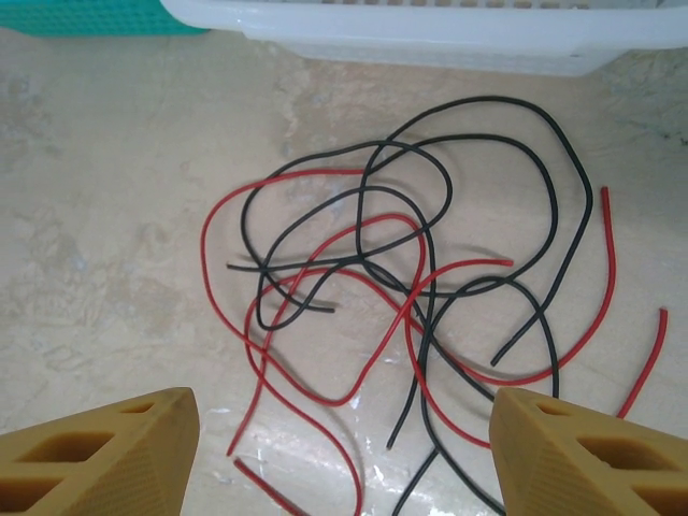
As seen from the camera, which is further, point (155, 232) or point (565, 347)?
point (155, 232)

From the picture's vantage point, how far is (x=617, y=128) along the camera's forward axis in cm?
24.0

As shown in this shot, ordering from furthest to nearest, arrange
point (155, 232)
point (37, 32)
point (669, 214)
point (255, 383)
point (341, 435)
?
point (37, 32)
point (155, 232)
point (255, 383)
point (341, 435)
point (669, 214)

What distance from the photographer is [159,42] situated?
34.0 cm

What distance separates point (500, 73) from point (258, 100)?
16.6 cm

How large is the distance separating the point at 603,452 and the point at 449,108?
0.771 ft

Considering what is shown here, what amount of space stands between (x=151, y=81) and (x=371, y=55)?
0.619ft

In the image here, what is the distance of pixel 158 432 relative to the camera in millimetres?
77

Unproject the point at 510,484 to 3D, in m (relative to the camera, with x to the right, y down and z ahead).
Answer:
(0.034, 0.046, 0.085)

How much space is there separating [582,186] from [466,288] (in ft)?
0.290

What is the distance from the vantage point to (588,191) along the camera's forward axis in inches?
9.40

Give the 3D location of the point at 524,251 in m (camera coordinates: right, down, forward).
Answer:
(0.108, -0.003, 0.249)

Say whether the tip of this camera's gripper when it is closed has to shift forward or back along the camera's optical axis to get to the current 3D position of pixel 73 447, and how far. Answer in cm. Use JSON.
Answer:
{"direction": "back", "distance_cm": 2.0}

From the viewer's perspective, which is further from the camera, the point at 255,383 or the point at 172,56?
the point at 172,56

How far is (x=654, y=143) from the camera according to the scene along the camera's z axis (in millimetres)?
234

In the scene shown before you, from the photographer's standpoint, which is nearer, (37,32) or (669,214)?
(669,214)

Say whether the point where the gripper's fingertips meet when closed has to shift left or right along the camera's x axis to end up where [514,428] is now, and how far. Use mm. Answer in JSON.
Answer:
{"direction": "right", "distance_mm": 33}

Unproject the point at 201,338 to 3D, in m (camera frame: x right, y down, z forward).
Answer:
(-0.101, 0.060, 0.305)

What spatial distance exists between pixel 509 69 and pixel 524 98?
2.0 cm

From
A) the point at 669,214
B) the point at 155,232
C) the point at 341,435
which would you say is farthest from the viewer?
the point at 155,232

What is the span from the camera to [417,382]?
0.852 feet

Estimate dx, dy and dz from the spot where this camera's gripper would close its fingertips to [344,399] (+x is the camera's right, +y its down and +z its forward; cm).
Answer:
(0.1, 5.8, 17.6)

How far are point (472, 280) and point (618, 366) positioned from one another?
90 millimetres

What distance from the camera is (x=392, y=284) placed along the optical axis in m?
0.266

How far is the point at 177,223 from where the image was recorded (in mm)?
319

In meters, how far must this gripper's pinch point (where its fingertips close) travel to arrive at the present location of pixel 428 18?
0.152

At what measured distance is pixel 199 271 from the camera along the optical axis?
311mm
